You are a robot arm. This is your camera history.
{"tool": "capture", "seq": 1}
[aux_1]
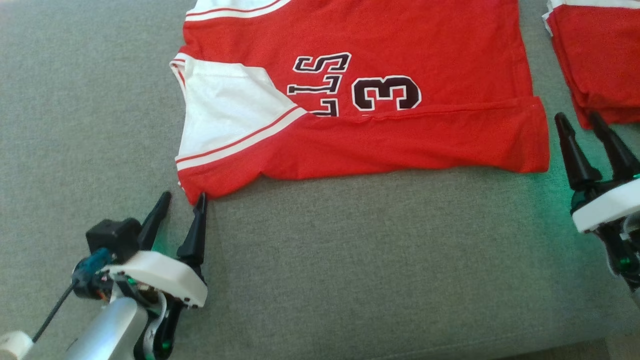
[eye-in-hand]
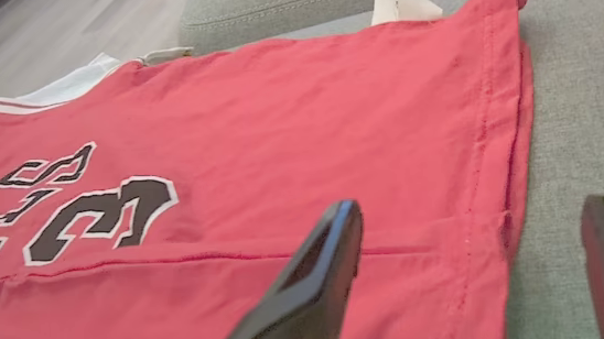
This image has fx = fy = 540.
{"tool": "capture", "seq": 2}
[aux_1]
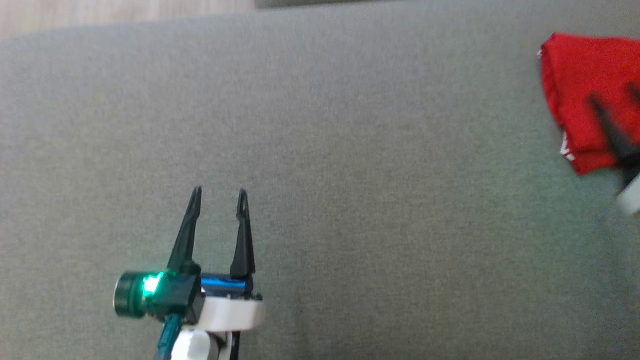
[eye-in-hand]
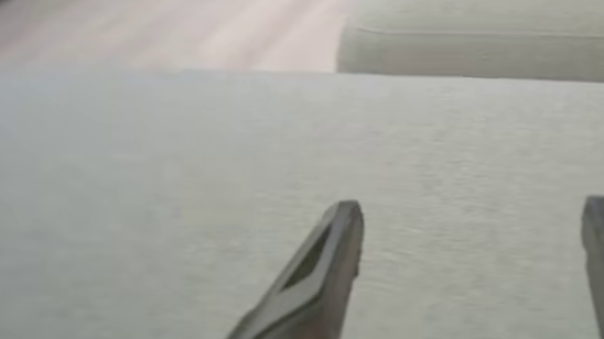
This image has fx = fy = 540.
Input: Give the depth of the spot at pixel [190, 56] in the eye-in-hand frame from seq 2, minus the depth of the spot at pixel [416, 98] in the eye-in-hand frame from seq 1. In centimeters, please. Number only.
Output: 121.3
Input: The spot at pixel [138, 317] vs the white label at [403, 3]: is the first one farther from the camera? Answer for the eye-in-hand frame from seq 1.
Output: No.
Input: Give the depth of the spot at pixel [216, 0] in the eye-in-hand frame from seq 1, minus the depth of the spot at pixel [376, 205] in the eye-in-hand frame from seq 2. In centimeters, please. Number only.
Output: 27.2
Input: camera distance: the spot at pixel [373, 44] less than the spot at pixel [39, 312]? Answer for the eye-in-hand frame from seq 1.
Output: No.
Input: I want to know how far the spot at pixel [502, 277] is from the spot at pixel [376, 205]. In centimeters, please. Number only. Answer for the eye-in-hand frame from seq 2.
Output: 8.5
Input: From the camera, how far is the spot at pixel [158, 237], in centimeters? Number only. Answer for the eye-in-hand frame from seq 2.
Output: 33.7
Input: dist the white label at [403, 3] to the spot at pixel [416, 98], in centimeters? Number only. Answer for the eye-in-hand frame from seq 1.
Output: 10.3
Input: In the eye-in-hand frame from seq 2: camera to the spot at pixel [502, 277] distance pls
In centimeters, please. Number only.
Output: 23.5
